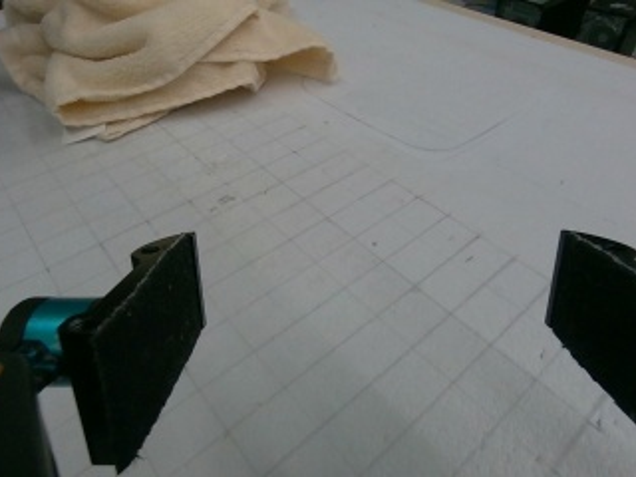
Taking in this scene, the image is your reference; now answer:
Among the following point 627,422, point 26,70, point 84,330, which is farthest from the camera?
point 26,70

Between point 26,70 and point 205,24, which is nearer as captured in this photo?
point 205,24

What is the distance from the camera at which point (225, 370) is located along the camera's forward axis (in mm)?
160

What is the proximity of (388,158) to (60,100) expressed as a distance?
0.682 feet

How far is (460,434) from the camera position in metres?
0.141

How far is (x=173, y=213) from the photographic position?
0.224 metres

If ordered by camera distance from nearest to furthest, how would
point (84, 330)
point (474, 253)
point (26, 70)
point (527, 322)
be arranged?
point (84, 330) → point (527, 322) → point (474, 253) → point (26, 70)

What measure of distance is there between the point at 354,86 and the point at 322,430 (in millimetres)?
256

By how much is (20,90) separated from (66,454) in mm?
301

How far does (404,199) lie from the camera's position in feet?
0.750

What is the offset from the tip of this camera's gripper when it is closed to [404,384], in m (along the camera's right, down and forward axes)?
(0.019, 0.046, 0.042)

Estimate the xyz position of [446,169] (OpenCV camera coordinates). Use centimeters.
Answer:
(7.4, -4.0, 24.7)

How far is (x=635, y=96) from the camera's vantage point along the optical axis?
1.012ft

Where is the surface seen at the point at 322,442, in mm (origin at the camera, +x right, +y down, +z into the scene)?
(2, 66, 140)

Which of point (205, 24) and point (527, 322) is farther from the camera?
point (205, 24)

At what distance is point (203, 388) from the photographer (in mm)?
155

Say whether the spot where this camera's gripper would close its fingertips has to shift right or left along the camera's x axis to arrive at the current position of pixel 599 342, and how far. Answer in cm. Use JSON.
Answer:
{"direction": "right", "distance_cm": 4.4}

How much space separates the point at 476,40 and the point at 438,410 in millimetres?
358

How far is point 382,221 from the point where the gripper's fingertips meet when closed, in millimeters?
107

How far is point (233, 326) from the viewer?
0.174 metres

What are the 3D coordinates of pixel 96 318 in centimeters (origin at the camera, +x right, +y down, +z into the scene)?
(-3.3, 1.2, 6.5)

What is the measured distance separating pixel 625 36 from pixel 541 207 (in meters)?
1.539

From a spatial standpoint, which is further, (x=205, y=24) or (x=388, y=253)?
(x=205, y=24)

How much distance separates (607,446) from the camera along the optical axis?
137 mm

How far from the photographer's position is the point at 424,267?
0.636 feet

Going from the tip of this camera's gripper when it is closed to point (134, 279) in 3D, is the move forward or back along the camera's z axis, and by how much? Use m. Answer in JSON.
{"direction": "back", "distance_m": 0.034}

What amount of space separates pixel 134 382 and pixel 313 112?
253 mm
